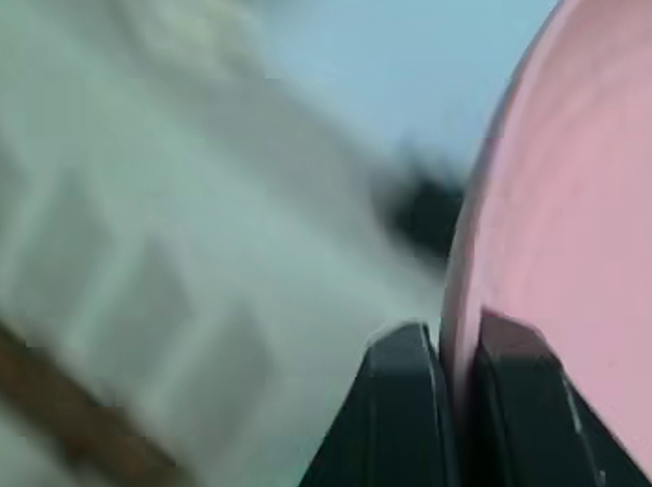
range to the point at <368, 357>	3 inches
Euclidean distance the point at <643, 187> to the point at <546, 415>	3 inches
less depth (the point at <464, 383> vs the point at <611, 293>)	the point at <464, 383>
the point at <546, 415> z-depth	3 inches
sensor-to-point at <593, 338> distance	5 inches
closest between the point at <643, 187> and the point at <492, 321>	the point at <492, 321>
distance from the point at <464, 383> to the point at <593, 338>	2 inches
